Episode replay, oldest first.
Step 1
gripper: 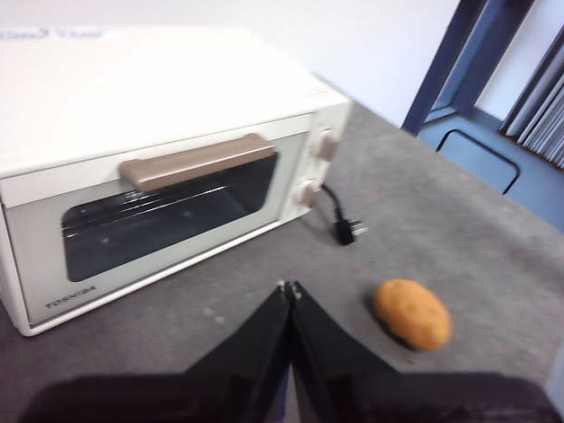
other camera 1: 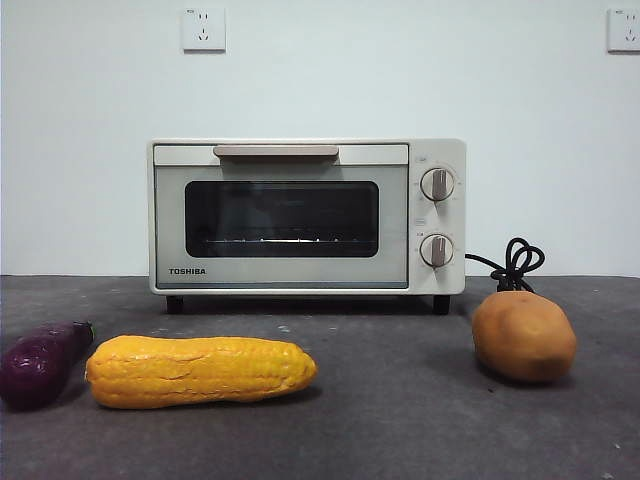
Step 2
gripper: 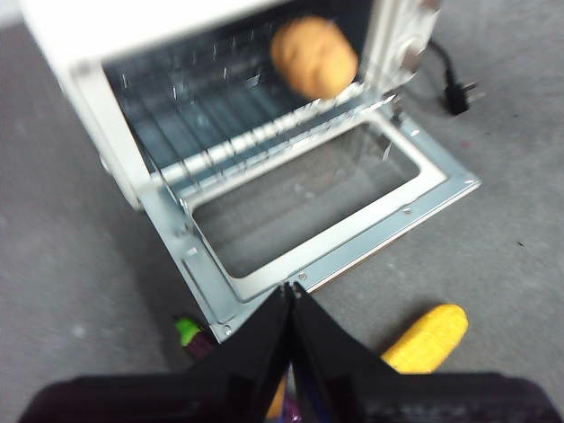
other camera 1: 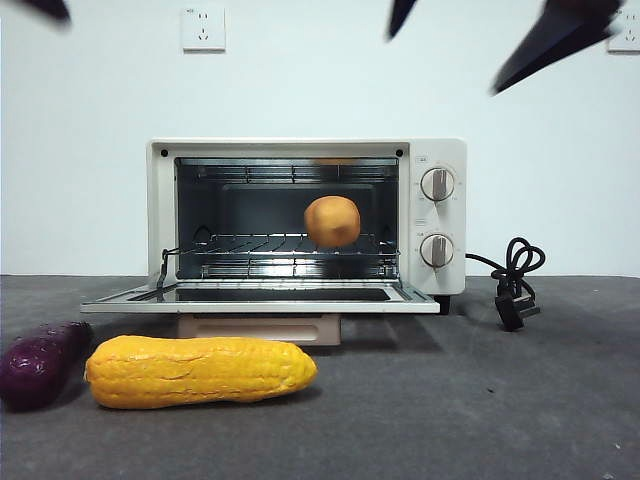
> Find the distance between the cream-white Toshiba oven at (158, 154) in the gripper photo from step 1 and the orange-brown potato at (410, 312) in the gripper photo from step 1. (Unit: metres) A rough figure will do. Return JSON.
{"answer_m": 0.32}
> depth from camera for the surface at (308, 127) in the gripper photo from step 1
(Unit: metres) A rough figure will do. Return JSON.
{"answer_m": 0.44}
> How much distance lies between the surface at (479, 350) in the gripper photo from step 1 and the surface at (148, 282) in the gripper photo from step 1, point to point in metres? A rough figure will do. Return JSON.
{"answer_m": 0.40}
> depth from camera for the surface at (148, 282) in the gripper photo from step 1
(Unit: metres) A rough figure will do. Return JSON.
{"answer_m": 0.43}
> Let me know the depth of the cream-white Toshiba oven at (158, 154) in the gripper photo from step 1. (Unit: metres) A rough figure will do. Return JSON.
{"answer_m": 0.32}
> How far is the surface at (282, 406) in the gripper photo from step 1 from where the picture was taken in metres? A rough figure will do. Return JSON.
{"answer_m": 0.11}
